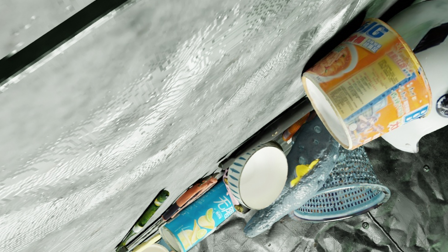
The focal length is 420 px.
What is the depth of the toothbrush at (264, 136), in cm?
70.7
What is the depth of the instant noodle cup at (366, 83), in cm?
55.7
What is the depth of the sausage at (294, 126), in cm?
92.4
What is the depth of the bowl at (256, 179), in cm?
74.8
